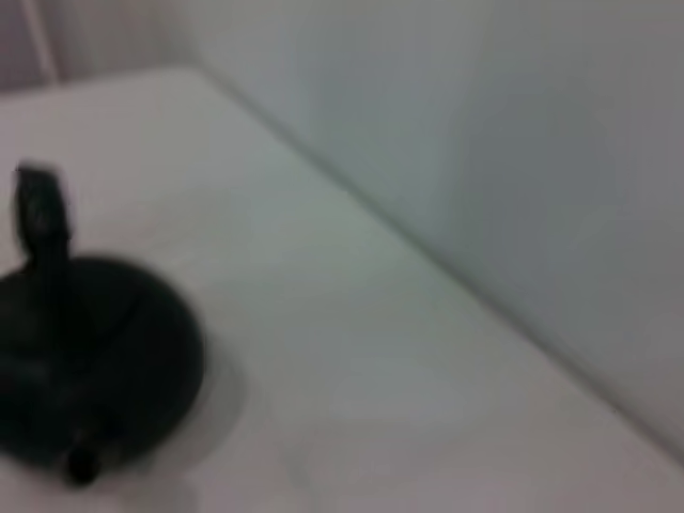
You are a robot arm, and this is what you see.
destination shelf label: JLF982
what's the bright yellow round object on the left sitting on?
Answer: the round object is actually black, not yellow, and it's sitting on a pale flat surface.
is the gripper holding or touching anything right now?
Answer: no gripper fingers are in view, and nothing can be seen being held.
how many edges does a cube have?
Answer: a cube has 12 edges.
need distance the spot at (606, 487) to the teapot at (86, 362)
[centimetres]
Answer: 26.8
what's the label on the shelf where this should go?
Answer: JLF982
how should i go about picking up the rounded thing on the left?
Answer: grip it gently by the part that sticks up and keep it level in case there's something inside.
